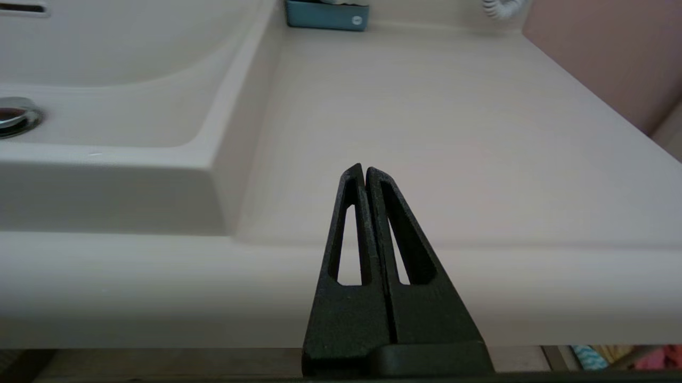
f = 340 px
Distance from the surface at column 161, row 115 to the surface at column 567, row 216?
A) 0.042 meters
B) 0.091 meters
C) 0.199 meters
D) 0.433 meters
D

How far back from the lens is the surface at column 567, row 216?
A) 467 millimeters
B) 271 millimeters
B

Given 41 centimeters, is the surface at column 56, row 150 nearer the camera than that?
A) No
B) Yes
B

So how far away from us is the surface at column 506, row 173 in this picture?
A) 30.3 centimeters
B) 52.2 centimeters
A

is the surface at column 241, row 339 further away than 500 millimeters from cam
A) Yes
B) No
B

